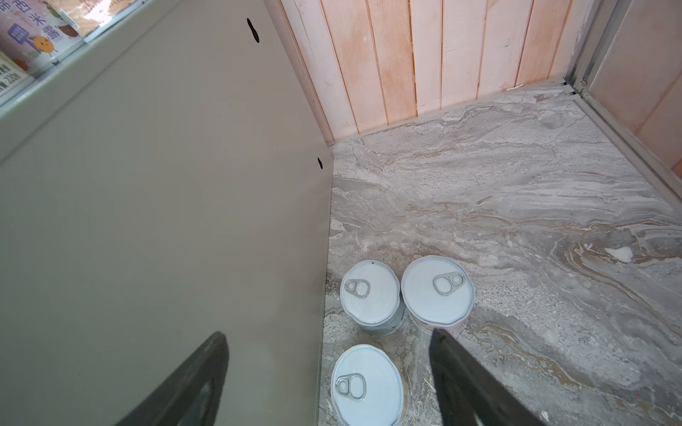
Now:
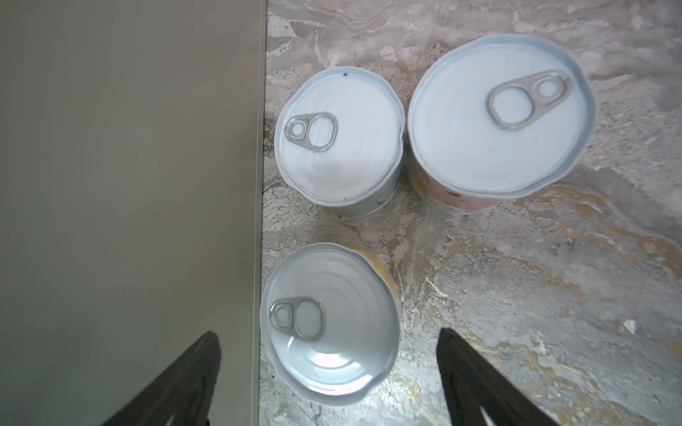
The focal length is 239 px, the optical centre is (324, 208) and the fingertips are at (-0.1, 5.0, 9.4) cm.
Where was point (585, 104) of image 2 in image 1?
[471, 287]
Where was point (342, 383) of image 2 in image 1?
out of view
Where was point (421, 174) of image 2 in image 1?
[410, 312]
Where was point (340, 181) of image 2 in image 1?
[371, 313]
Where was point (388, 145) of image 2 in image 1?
[393, 297]
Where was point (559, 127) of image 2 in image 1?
[462, 296]
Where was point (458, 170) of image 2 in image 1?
[425, 312]
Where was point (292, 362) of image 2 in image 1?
[347, 414]
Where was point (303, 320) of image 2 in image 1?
[354, 387]
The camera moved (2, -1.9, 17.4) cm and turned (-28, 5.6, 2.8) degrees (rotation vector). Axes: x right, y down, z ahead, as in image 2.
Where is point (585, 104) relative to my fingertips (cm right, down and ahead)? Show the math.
In image 1: (471, 287)
Lens distortion: small
Corrected for the turn = (471, 287) rotated by (28, -5.6, -2.8) degrees = (437, 160)
Parallax in x = 437 - 585 = -148 px
Pixels from centre = 437 - 324 = 113 px
Depth = (focal length * move right - pixels from centre * move ahead) / parallax = (239 * 2 - 113 * 17.4) / (-148) = (478 - 1966.2) / (-148) = -1488.2 / (-148) = 10.1 cm
Right of the camera ≈ 11.1 cm
Down from the camera ≈ -4.1 cm
Offset = (right, down, depth) - fingertips = (11.1, -4.1, 10.1) - (-0.1, 5.0, 9.4) = (11.2, -9.1, 0.7) cm
Is that point where the fingertips would close? no
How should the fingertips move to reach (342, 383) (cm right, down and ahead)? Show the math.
In image 1: out of view, so can't triangulate
Depth ≈ 11.9 cm
Right of the camera ≈ 0.9 cm
Down from the camera ≈ 8.2 cm
Offset = (right, down, depth) - fingertips = (0.9, 8.2, 11.9) - (-0.1, 5.0, 9.4) = (1.0, 3.2, 2.5) cm
Is that point where the fingertips would close? no
